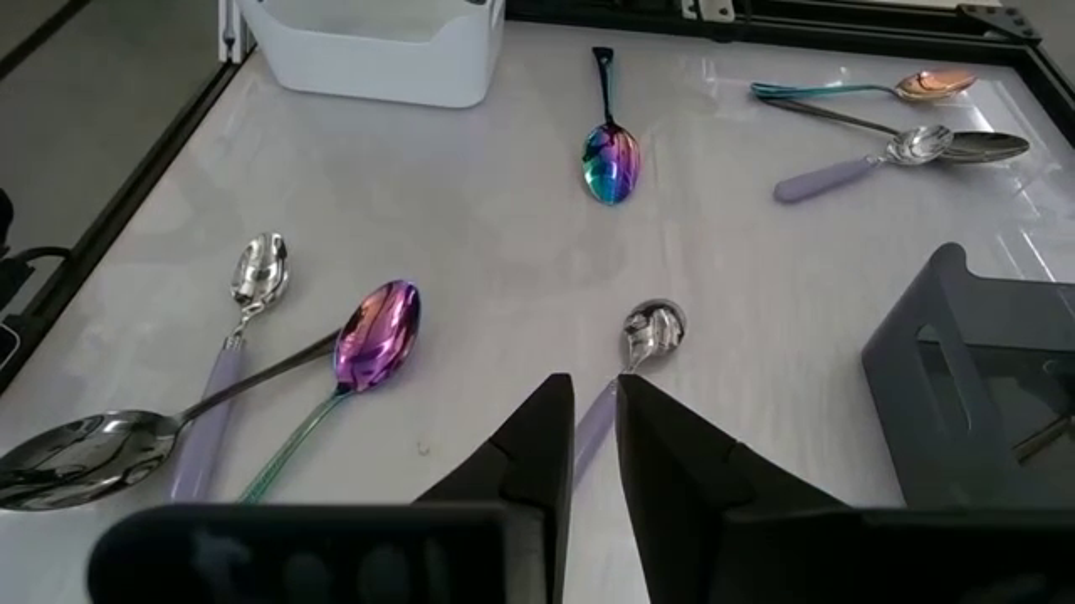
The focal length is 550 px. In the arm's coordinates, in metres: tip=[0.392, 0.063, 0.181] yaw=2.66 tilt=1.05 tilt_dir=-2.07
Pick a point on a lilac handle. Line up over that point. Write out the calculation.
Lilac handle: pixel (595, 430)
Spot straight below the gripper: (554, 594)
Gap right in the image ≈ 0.023 m
Gap up in the image ≈ 0.080 m
Image right, in the arm's axes = (cos(yaw), sin(yaw)) = (cos(2.66), sin(2.66)) = (-0.886, 0.463)
Image up, in the arm's axes = (-sin(yaw), cos(yaw)) = (-0.463, -0.886)
Move = gap right × image right + gap up × image up = 0.023 × (-0.886, 0.463) + 0.080 × (-0.463, -0.886) = (-0.057, -0.060) m
Goal = tip + move = (0.392, 0.063) + (-0.057, -0.060) = (0.335, 0.003) m
Length of the move = √((-0.057)² + (-0.060)²) = 0.083 m
Lined up before moving (within 0.02 m)? 0.083 ≥ 0.02, so no
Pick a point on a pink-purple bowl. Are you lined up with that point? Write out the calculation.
Pink-purple bowl: pixel (377, 329)
Spot straight below the gripper: (554, 594)
Gap right in the image ≈ -0.097 m
Gap up in the image ≈ 0.121 m
Image right, in the arm's axes = (cos(yaw), sin(yaw)) = (cos(2.66), sin(2.66)) = (-0.886, 0.463)
Image up, in the arm's axes = (-sin(yaw), cos(yaw)) = (-0.463, -0.886)
Move = gap right × image right + gap up × image up = -0.097 × (-0.886, 0.463) + 0.121 × (-0.463, -0.886) = (0.030, -0.152) m
Goal = tip + move = (0.392, 0.063) + (0.030, -0.152) = (0.422, -0.089) m
Length of the move = √(0.030² + (-0.152)²) = 0.155 m
Lined up (within 0.02 m)? 0.155 ≥ 0.02, so no
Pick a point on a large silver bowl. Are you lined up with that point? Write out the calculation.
Large silver bowl: pixel (84, 452)
Spot straight below the gripper: (554, 594)
Gap right in the image ≈ -0.214 m
Gap up in the image ≈ 0.046 m
Image right, in the arm's axes = (cos(yaw), sin(yaw)) = (cos(2.66), sin(2.66)) = (-0.886, 0.463)
Image up, in the arm's axes = (-sin(yaw), cos(yaw)) = (-0.463, -0.886)
Move = gap right × image right + gap up × image up = -0.214 × (-0.886, 0.463) + 0.046 × (-0.463, -0.886) = (0.168, -0.140) m
Goal = tip + move = (0.392, 0.063) + (0.168, -0.140) = (0.560, -0.077) m
Length of the move = √(0.168² + (-0.140)²) = 0.219 m
Lined up (within 0.02 m)? 0.219 ≥ 0.02, so no
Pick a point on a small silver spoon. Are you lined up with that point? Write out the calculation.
Small silver spoon: pixel (254, 275)
Spot straight below the gripper: (554, 594)
Gap right in the image ≈ -0.180 m
Gap up in the image ≈ 0.163 m
Image right, in the arm's axes = (cos(yaw), sin(yaw)) = (cos(2.66), sin(2.66)) = (-0.886, 0.463)
Image up, in the arm's axes = (-sin(yaw), cos(yaw)) = (-0.463, -0.886)
Move = gap right × image right + gap up × image up = -0.180 × (-0.886, 0.463) + 0.163 × (-0.463, -0.886) = (0.084, -0.228) m
Goal = tip + move = (0.392, 0.063) + (0.084, -0.228) = (0.476, -0.165) m
Length of the move = √(0.084² + (-0.228)²) = 0.243 m
Lined up (within 0.02 m)? 0.243 ≥ 0.02, so no
